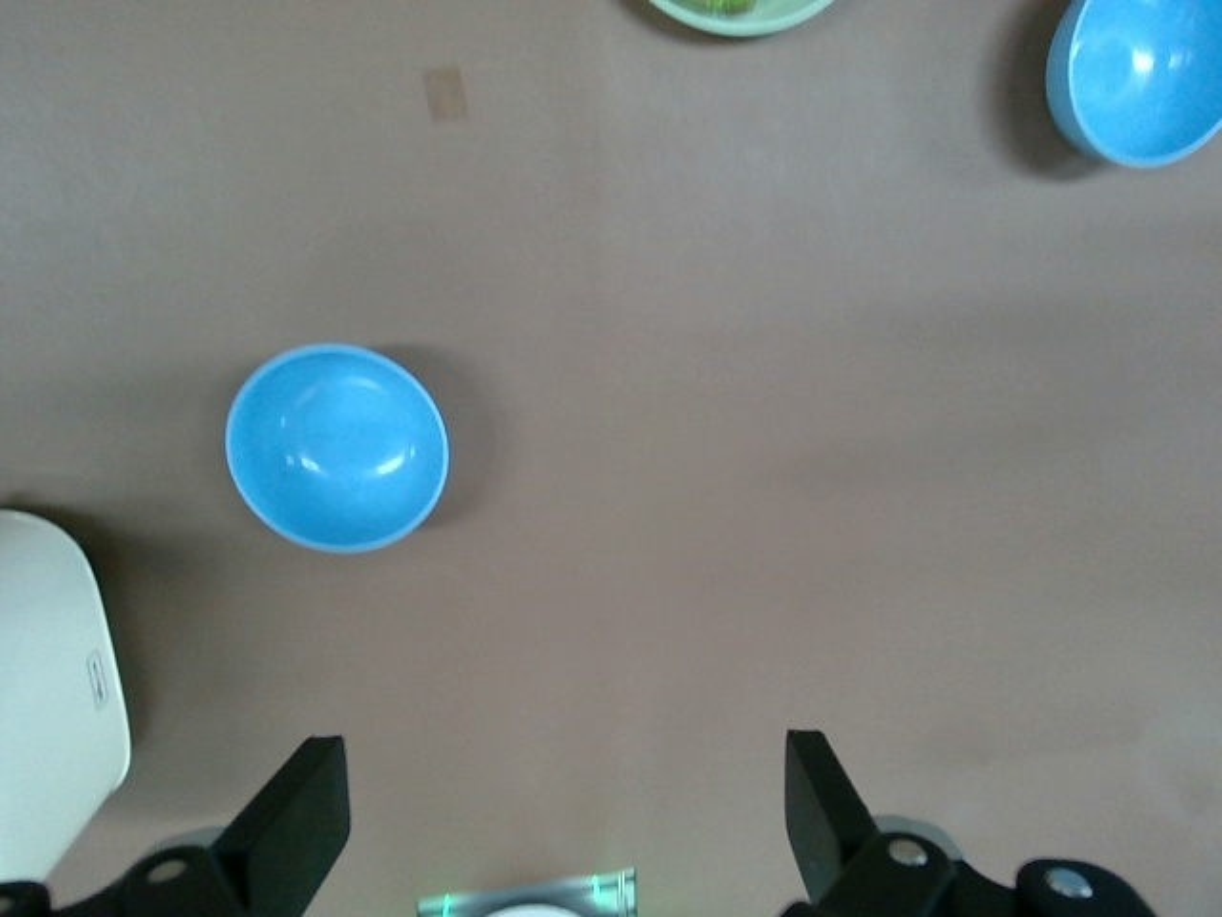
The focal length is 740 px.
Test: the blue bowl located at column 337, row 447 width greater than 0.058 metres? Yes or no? Yes
